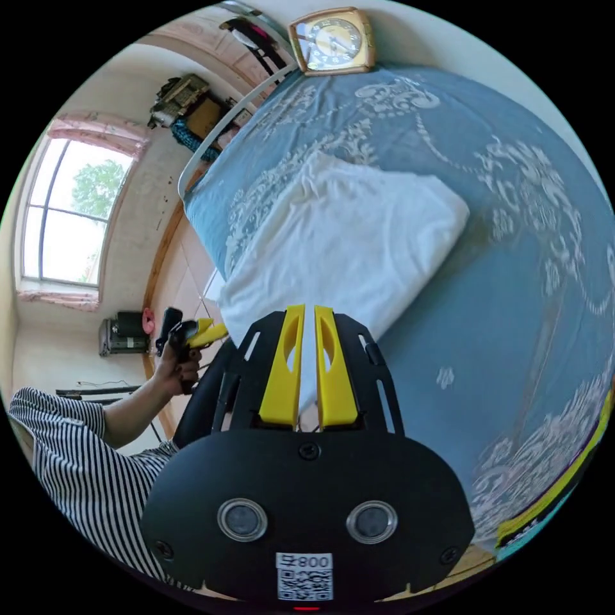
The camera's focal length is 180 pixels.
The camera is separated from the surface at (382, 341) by 27.0 cm.
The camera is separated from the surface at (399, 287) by 23.9 cm.
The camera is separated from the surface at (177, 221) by 248.9 cm.
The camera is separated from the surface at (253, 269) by 36.2 cm.
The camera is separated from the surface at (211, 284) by 174.7 cm.
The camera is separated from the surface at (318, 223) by 31.1 cm.
